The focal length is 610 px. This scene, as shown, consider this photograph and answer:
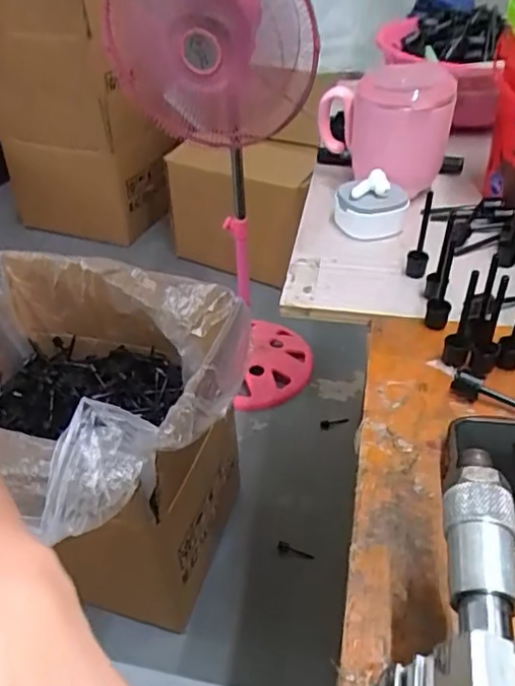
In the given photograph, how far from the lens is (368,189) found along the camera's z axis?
19.05 inches

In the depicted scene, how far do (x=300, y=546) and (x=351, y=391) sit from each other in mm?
410

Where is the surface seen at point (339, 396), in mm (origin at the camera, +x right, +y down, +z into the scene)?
(181, 119, 1352)

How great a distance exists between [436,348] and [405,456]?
0.284ft

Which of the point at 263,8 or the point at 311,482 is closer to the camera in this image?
the point at 263,8

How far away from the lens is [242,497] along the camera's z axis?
1144 millimetres

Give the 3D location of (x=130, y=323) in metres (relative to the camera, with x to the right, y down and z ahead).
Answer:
(-0.209, -0.032, 1.003)

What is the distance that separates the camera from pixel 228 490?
3.488 feet

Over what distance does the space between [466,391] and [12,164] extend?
78.81 inches

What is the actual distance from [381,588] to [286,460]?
95.7cm

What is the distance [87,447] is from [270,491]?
1.904 ft

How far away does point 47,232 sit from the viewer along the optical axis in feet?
6.84

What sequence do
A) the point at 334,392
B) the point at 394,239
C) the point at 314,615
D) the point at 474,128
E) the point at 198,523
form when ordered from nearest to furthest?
1. the point at 394,239
2. the point at 474,128
3. the point at 198,523
4. the point at 314,615
5. the point at 334,392

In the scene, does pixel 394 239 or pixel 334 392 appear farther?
pixel 334 392

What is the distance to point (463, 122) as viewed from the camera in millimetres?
613

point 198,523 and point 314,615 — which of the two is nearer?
point 198,523

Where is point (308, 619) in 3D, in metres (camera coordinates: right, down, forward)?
(0.087, 0.476, 1.032)

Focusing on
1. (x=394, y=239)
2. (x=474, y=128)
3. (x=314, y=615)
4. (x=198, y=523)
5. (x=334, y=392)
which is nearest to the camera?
(x=394, y=239)

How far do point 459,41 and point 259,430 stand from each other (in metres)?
0.85

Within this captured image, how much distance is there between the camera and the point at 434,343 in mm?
386

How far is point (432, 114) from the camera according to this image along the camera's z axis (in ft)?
1.60

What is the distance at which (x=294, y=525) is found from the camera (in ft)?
3.52

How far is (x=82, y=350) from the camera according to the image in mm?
1081
